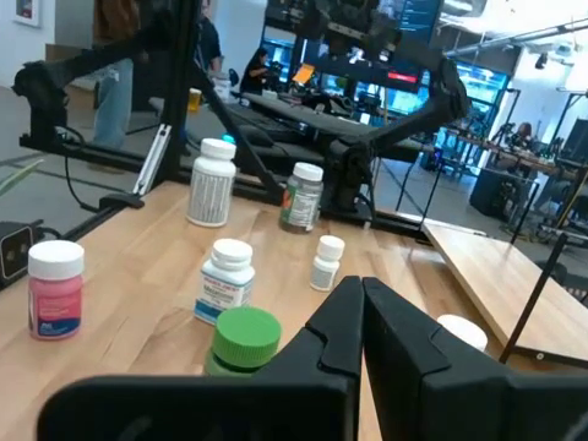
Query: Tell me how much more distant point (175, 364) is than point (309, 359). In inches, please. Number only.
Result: 11.3
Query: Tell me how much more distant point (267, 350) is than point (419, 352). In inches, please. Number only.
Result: 7.5
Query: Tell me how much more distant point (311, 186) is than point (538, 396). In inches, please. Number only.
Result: 25.2
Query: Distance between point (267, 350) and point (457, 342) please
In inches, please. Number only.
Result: 7.9
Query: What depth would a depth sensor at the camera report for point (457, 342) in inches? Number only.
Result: 2.6
